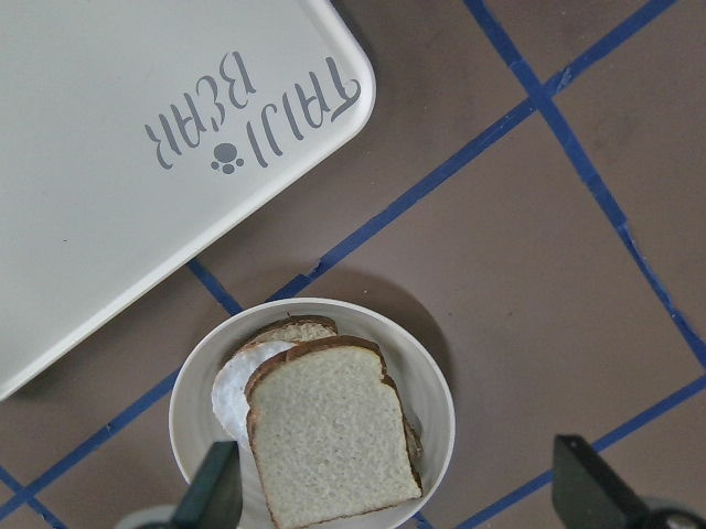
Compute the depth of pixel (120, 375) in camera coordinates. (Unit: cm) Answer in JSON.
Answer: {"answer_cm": 37.5}
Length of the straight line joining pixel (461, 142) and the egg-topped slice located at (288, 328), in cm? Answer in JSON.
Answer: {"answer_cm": 16.7}
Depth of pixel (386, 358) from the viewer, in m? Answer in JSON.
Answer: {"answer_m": 0.364}
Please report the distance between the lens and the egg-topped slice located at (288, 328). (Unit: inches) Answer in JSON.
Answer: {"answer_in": 13.6}
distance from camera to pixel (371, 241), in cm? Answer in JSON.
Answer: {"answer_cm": 34.5}
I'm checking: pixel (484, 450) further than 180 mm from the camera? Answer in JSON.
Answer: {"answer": true}
